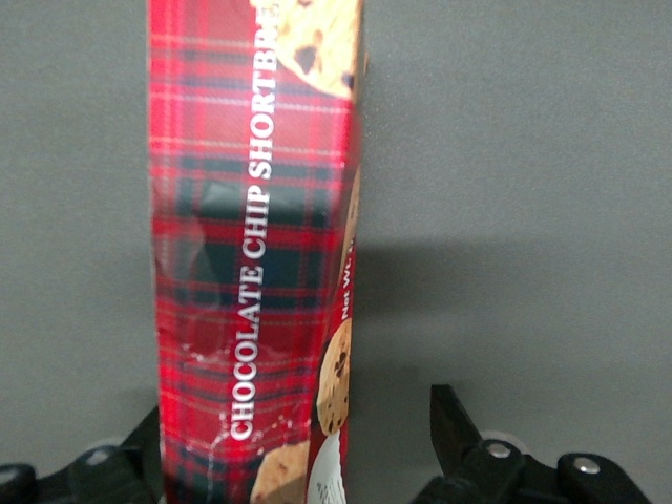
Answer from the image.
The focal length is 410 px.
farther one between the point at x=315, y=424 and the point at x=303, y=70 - The point at x=315, y=424
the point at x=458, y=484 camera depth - 0.08 m
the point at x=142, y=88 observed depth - 0.16 m
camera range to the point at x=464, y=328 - 0.17 m
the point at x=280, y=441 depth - 0.09 m
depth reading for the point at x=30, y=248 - 0.17 m
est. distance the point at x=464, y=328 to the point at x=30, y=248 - 0.18 m
